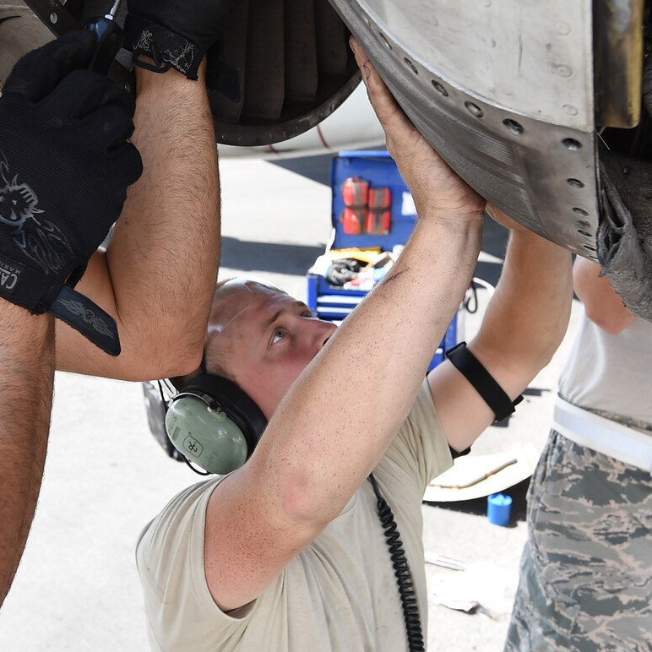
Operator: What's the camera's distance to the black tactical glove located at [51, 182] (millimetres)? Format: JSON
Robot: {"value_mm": 831}
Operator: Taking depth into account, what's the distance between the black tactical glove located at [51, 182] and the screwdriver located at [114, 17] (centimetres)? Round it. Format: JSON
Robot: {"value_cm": 19}
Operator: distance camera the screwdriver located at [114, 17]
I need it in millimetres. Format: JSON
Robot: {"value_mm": 946}
